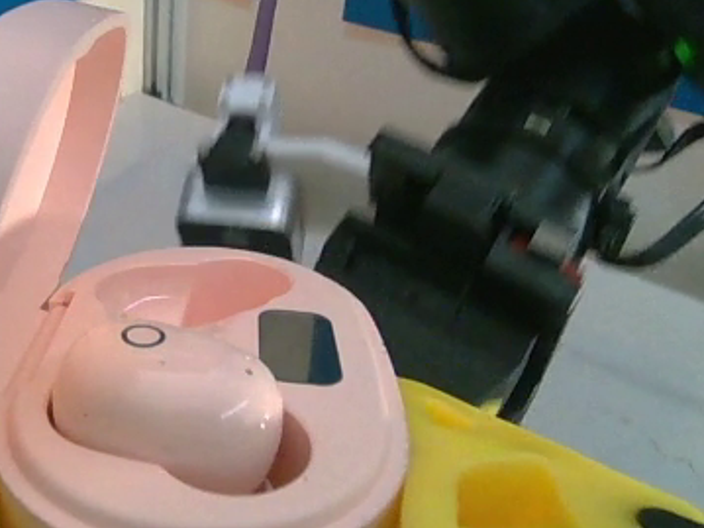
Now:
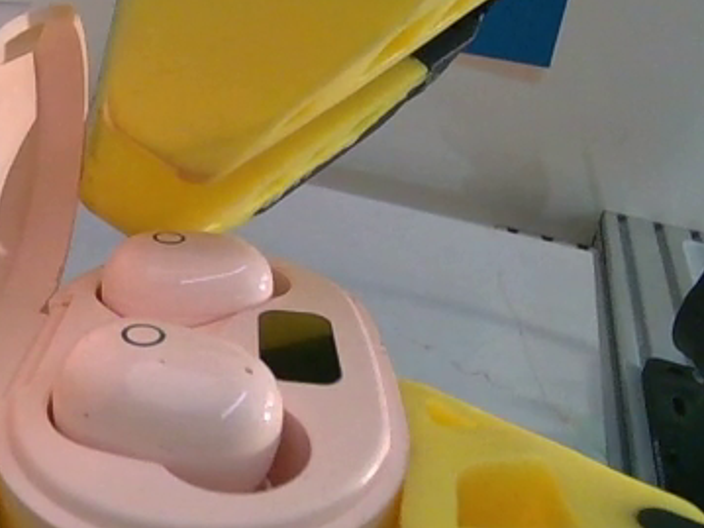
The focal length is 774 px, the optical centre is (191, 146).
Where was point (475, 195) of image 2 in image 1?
[698, 267]
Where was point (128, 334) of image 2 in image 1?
moved
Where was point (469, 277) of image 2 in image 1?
[681, 356]
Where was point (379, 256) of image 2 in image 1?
[580, 316]
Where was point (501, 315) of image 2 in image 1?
out of view
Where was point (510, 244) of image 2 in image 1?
out of view
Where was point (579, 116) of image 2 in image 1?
out of view
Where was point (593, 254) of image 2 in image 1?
out of view
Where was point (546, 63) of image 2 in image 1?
out of view
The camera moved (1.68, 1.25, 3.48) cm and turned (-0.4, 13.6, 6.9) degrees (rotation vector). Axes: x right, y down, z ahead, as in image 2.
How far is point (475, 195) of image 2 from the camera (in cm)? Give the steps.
Match in image 1: (698, 267)
Lens distortion: small
Without the rotation = (698, 267) rotated by (0.4, -13.6, -6.9) degrees = (476, 204)
Disparity in y = 204 − 195 = 9 px, too small to triangulate
Depth ≈ 74.7 cm
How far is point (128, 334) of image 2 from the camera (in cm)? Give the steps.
Match in image 1: it moved, so can't triangulate
Depth ≈ 7.2 cm
